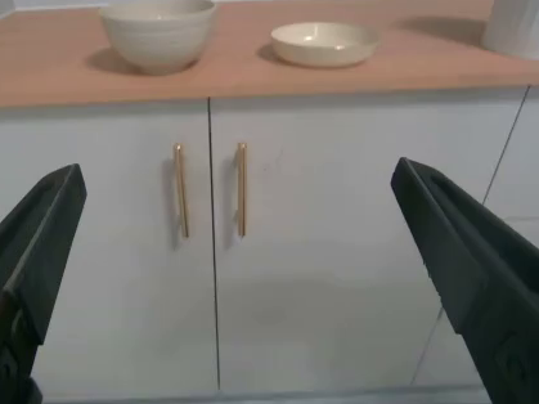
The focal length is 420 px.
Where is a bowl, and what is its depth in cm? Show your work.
Location: (157, 30)
Edge pixels: (110, 40), (209, 34)
Apparent size = √((209 − 110)² + (40 − 34)²) = 99 px
Real size ≈ 11.6 cm
Distance = focal length × real size ÷ apparent size = 420 × 11.6 ÷ 99 = 49.2 cm
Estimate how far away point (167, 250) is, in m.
0.65
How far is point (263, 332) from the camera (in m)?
0.77
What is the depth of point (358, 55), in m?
0.51
